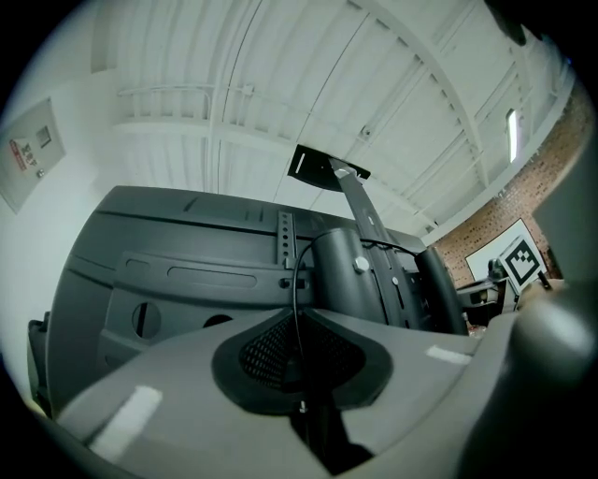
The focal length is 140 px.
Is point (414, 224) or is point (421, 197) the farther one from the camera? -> Point (414, 224)
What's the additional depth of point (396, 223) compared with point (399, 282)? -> Approx. 2.3 meters
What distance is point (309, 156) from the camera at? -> Approx. 0.4 meters
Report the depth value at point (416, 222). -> Approx. 2.5 meters
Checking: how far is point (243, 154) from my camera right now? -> Approx. 1.3 meters
